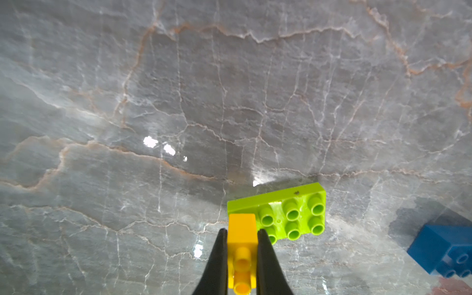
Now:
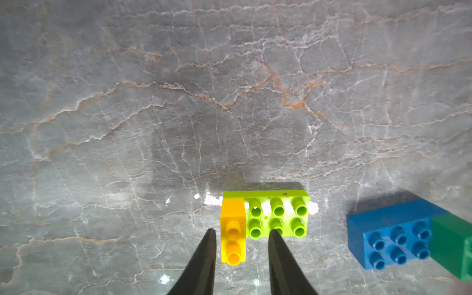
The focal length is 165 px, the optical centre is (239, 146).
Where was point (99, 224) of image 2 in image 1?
[196, 154]
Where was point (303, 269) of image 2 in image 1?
[362, 260]
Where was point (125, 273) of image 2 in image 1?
[195, 219]
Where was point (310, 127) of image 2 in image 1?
[458, 131]
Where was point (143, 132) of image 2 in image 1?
[313, 60]
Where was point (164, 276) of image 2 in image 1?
hidden
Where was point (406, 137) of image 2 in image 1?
out of view
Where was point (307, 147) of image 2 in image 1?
[442, 150]
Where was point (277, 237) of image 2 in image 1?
on the gripper
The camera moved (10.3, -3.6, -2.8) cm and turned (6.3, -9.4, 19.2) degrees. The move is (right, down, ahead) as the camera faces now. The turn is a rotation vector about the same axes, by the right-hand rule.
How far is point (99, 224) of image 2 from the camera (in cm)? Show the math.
Same point in image 1: (196, 154)
Lens distortion: small
With the camera's turn undone = (196, 154) rotated by (-6.3, 9.4, -19.2) degrees = (231, 181)
Disparity in x = 231 - 99 = 132 px
Pixels from centre = 231 - 239 = -8 px
Depth = (focal length * move right - pixels from centre * move ahead) / disparity = (165 * 10.3 - (-8) * (-2.8)) / 132 = (1699.5 - 22.4) / 132 = 1677.1 / 132 = 12.7 cm
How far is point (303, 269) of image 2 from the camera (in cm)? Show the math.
Same point in image 1: (362, 260)
Lens distortion: small, but non-square pixels can throw off triangulation
Depth by eye ~ 14.4 cm
